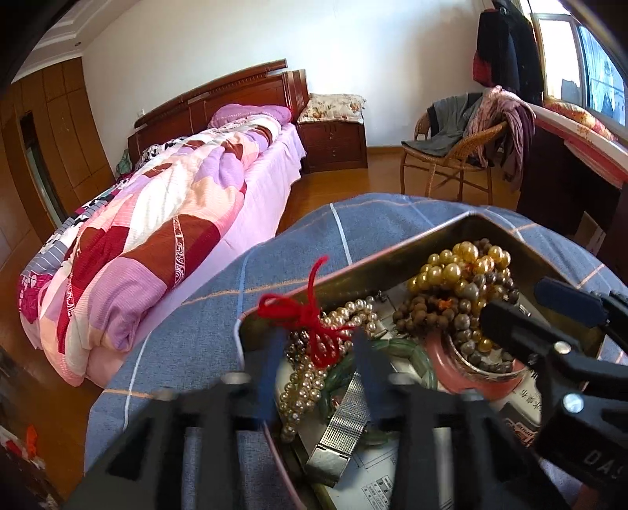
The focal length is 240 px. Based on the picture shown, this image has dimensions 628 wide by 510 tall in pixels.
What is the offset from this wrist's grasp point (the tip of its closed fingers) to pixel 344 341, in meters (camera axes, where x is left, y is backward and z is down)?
(-0.016, -0.003, 0.006)

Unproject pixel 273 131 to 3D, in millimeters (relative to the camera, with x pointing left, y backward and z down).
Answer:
(257, -1249, -825)

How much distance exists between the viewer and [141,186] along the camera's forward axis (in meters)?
0.67

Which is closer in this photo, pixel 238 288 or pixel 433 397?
pixel 433 397

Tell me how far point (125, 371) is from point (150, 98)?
2.97m

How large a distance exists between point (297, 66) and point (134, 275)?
2181 millimetres

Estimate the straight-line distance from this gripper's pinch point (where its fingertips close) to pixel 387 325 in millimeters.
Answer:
53

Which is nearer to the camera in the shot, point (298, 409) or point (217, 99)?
point (298, 409)

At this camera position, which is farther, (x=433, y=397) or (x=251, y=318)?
(x=251, y=318)

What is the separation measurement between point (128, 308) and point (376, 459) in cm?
42.1

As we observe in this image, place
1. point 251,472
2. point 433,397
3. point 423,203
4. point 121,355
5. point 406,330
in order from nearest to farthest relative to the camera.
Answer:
1. point 433,397
2. point 251,472
3. point 406,330
4. point 423,203
5. point 121,355

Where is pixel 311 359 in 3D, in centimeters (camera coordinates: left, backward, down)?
(0.3, -12.7, 4.9)

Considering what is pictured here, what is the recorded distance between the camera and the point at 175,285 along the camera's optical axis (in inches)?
16.04

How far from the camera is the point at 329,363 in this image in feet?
0.42

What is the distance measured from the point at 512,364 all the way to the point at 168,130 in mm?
2722

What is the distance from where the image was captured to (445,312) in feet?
0.40

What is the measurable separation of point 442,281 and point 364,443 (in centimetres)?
10.0

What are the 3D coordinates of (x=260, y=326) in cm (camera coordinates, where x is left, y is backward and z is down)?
(3.1, -12.8, 3.1)

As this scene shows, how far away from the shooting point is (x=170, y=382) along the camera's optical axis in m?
0.13

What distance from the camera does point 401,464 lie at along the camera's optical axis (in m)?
0.04

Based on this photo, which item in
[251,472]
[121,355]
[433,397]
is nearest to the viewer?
[433,397]

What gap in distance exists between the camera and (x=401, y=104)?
5.711 ft

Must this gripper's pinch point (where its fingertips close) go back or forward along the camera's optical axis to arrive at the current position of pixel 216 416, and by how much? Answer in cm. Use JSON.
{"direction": "back", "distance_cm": 7.3}

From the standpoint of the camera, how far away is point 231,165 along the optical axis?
0.71 meters

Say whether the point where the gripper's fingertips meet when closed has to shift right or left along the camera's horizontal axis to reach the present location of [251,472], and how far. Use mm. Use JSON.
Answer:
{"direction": "left", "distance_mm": 36}

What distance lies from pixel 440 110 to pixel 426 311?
137.8 cm

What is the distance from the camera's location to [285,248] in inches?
8.59
